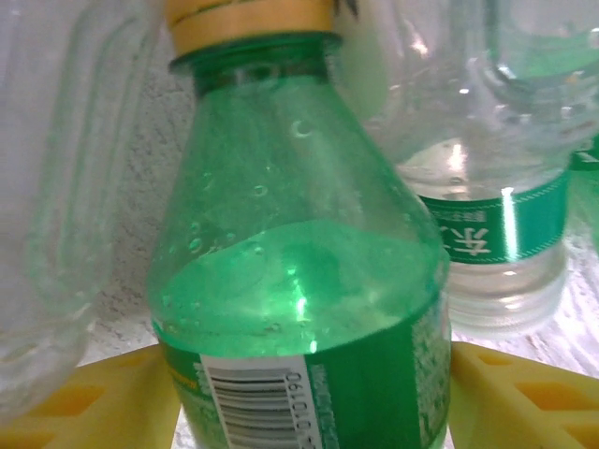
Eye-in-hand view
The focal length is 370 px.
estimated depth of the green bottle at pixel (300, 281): 6 cm
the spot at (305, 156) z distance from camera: 6 cm
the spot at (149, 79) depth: 9 cm
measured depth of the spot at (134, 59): 9 cm
